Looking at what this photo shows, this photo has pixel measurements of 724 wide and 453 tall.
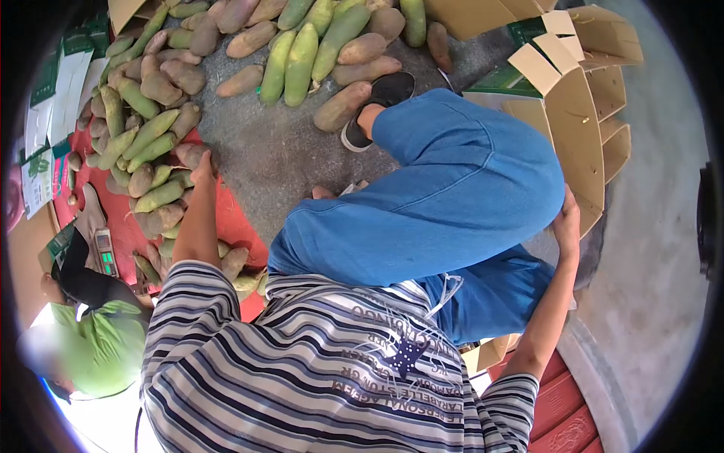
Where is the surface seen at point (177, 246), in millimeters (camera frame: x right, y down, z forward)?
(-283, 39, 276)

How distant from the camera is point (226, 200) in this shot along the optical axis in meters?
0.620

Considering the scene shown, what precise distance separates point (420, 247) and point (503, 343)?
97.6cm

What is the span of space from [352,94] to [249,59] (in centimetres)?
30.3

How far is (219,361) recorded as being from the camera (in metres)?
0.128

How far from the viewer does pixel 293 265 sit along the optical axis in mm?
336

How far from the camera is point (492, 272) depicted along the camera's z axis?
1.321 ft

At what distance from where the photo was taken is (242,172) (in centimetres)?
58.8

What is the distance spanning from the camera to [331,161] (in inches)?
23.67

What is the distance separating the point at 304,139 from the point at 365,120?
0.201m

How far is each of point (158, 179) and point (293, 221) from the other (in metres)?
0.490

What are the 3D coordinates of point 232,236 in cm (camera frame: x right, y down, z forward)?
(-42.3, 4.7, 68.4)

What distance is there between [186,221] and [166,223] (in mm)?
315

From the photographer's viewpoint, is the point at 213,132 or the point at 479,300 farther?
the point at 213,132

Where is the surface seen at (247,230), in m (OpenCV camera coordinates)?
(-0.364, 0.028, 0.681)

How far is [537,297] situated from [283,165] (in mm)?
677

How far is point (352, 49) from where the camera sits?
1.193 feet

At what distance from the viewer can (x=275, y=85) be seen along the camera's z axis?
1.459 feet

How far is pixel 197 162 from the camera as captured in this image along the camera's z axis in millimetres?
471
